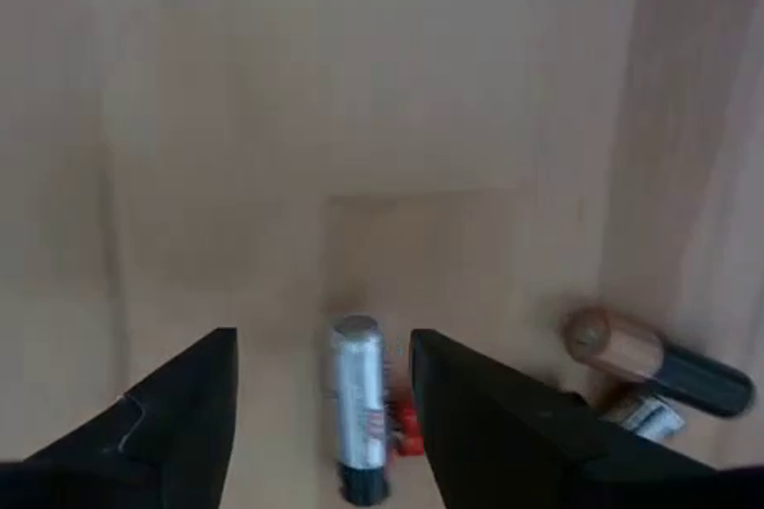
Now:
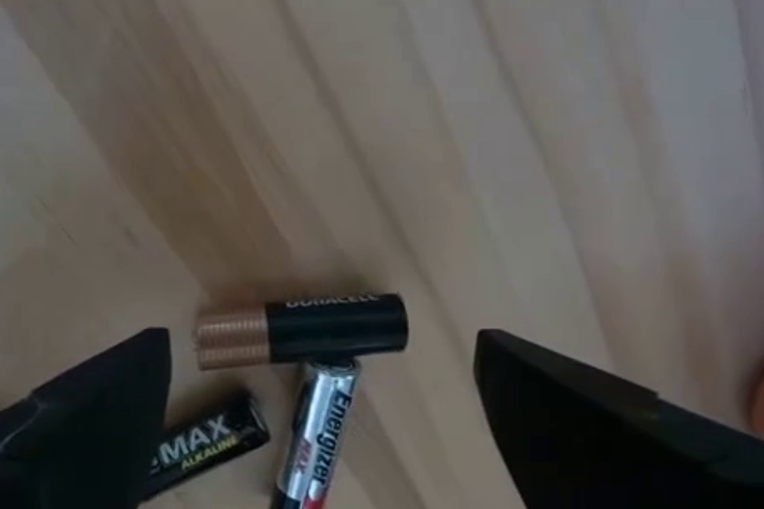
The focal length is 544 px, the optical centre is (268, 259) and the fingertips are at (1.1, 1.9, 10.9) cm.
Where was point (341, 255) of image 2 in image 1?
[709, 319]
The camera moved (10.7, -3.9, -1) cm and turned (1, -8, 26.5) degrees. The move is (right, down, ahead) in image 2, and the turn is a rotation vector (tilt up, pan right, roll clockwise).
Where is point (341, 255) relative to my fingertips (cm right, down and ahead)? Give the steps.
Match in image 1: (709, 319)
Lens distortion: small
Without the rotation = (709, 319) rotated by (-1, 8, -26.5) degrees = (828, 87)
Shift in x = 828 - 341 = 487 px
Pixels from centre = 828 - 268 = 560 px
Depth = (focal length * move right - pixels from centre * move ahead) / shift = (544 * 10.7 - 560 * (-1)) / 487 = (5820.8 - (-560)) / 487 = 6380.8 / 487 = 13.1 cm
Right of the camera = (x - centre x) * depth / focal length = (341 - 268) * 13.1 / 544 = 1.8 cm
Down from the camera = (y - centre y) * depth / focal length = (255 - 259) * 13.1 / 544 = -0.1 cm
From the fingertips = (right, down, depth) - fingertips = (1.8, -0.1, 13.1) - (1.1, 1.9, 10.9) = (0.7, -2.0, 2.2) cm
Between the fingers? no
